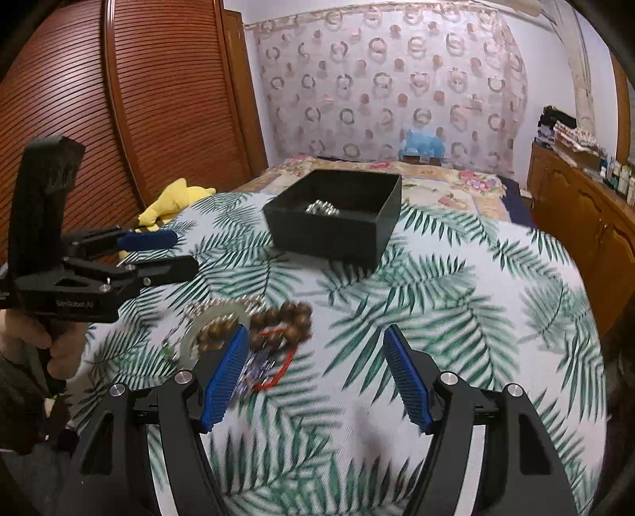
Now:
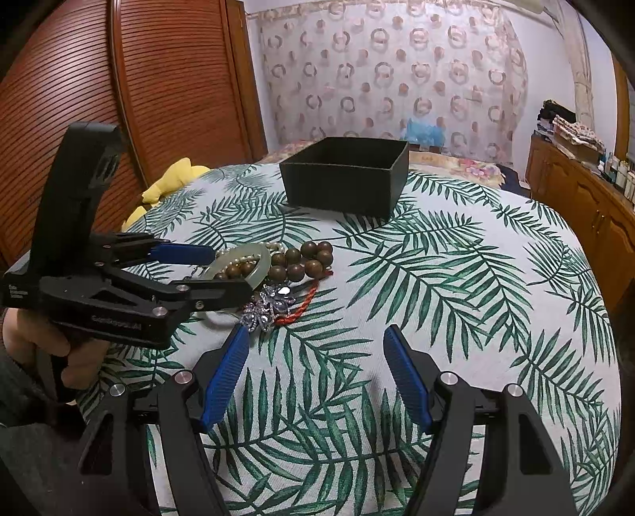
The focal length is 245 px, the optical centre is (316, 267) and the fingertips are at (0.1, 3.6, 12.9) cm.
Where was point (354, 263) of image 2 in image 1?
[334, 325]
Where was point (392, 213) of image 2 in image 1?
[380, 260]
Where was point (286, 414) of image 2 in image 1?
[262, 473]
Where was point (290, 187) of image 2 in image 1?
[274, 232]
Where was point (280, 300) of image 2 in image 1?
[259, 365]
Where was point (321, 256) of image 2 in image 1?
[298, 322]
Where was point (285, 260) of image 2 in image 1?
[264, 322]
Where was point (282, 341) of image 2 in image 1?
[259, 406]
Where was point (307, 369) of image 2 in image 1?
[281, 435]
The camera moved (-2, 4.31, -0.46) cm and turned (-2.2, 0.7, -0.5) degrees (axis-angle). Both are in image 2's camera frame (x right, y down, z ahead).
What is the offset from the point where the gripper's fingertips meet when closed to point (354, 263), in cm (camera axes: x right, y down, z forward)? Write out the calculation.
Same point in image 1: (334, 325)
Lens distortion: small
Without the rotation = (334, 325) rotated by (2.2, -0.7, 0.5) degrees = (330, 315)
Parallax in y = 315 - 263 = 52 px
Pixels from centre = 315 - 267 = 48 px
Depth = (focal length * move down - pixels from centre * move ahead) / parallax = (245 * 4.31 - 48 * (-0.46)) / 52 = (1055.95 - (-22.08)) / 52 = 1078.03 / 52 = 20.7 cm
Right of the camera = (x - centre x) * depth / focal length = (354 - 316) * 20.7 / 245 = 3.2 cm
Down from the camera = (y - centre y) * depth / focal length = (263 - 267) * 20.7 / 245 = -0.3 cm
Offset = (right, down, depth) - fingertips = (3.2, -0.3, 20.7) - (0.1, 3.6, 12.9) = (3.1, -3.9, 7.8) cm
Between the fingers? no
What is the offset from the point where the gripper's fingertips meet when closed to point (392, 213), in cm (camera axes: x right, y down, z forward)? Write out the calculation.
Same point in image 1: (380, 260)
Lens distortion: too large to triangulate
Depth: about 25.5 cm
Right of the camera: about 8.4 cm
Down from the camera: about -6.0 cm
Offset = (right, down, depth) - fingertips = (8.4, -6.0, 25.5) - (0.1, 3.6, 12.9) = (8.3, -9.6, 12.6) cm
Between the fingers? no
